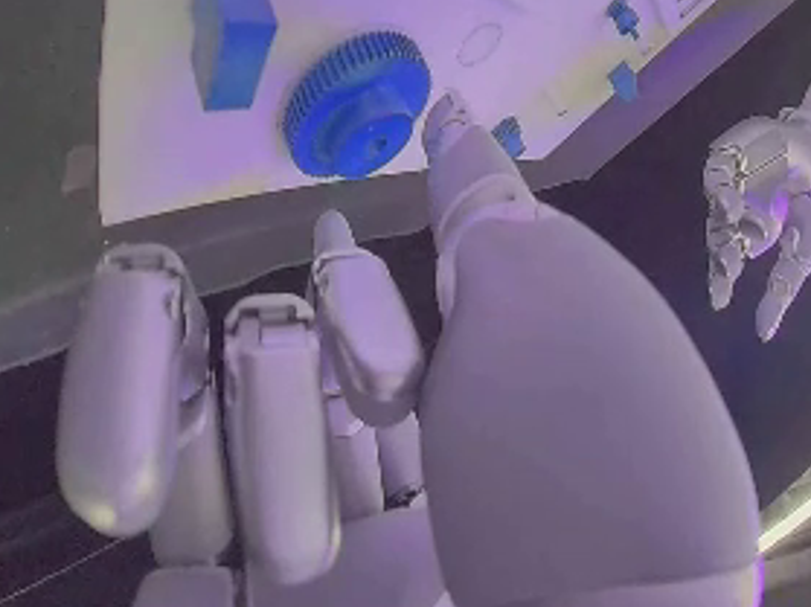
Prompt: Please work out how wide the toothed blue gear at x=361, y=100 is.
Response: 56 millimetres

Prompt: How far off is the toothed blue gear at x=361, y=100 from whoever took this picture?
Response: 131 millimetres

